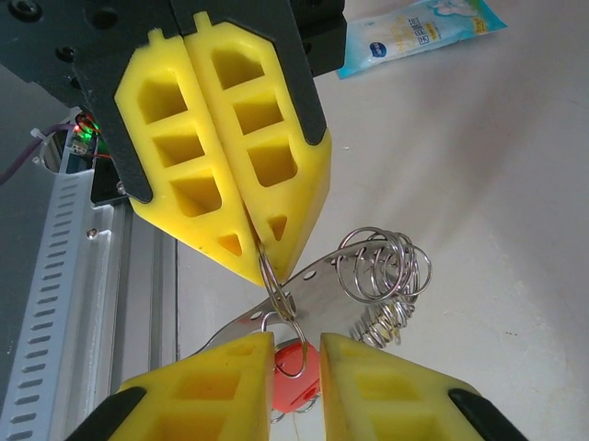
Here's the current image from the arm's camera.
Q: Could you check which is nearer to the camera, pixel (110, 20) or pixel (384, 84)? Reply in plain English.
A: Between pixel (110, 20) and pixel (384, 84), the one that comes first in depth is pixel (110, 20).
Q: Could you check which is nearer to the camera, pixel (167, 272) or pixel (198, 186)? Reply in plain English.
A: Between pixel (167, 272) and pixel (198, 186), the one that comes first in depth is pixel (198, 186).
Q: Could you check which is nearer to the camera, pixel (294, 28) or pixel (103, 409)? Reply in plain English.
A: Between pixel (294, 28) and pixel (103, 409), the one that comes first in depth is pixel (103, 409).
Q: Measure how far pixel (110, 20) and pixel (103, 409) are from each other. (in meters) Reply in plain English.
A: In the real scene, pixel (110, 20) and pixel (103, 409) are separated by 0.086 m, point to point.
